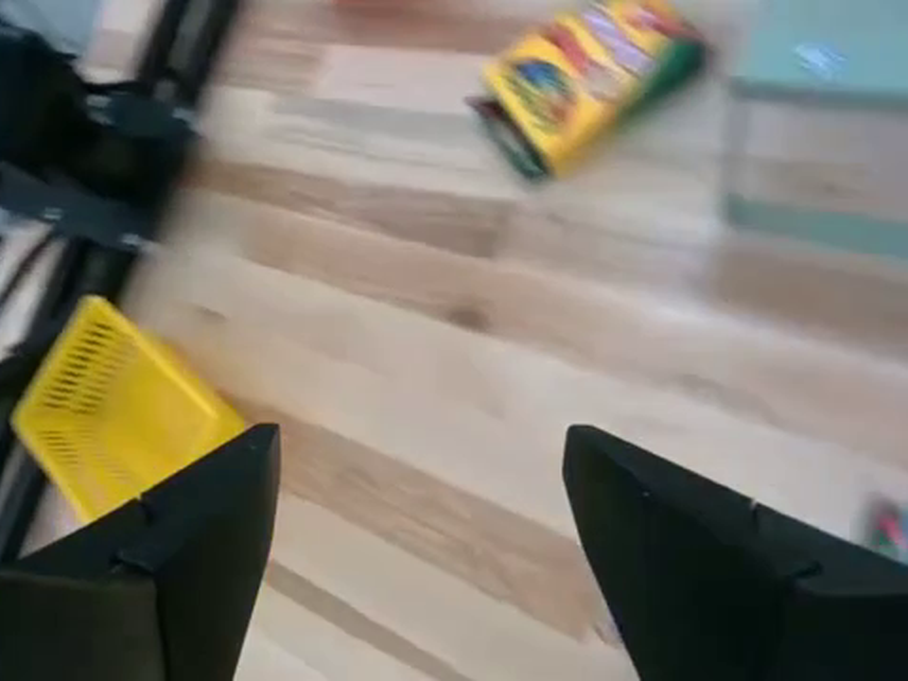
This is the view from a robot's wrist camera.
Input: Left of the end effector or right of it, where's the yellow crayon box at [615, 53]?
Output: right
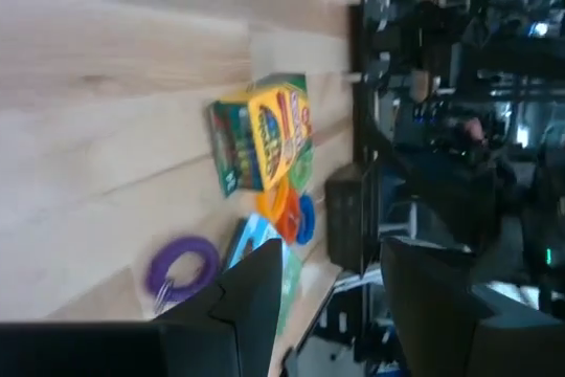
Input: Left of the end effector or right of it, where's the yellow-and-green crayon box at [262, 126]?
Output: left
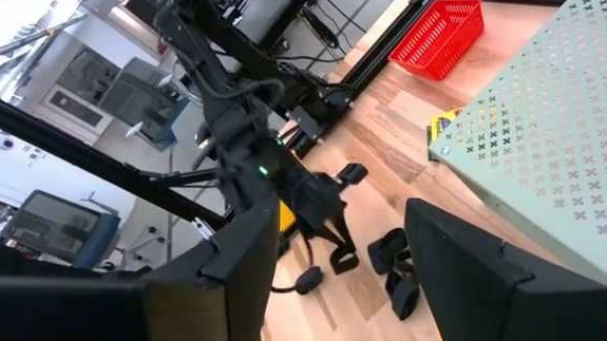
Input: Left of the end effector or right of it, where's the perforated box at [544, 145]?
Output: right
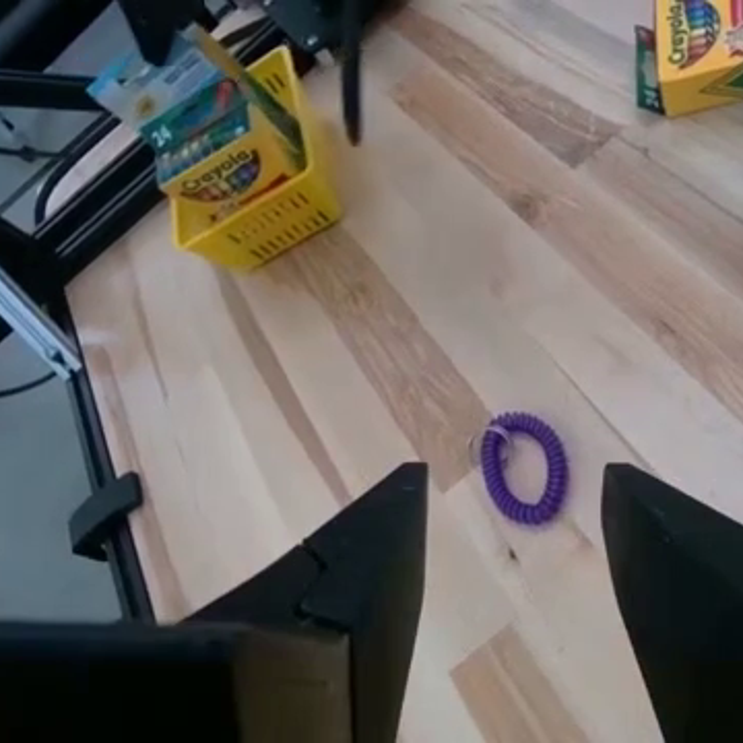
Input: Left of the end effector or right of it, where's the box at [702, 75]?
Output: right
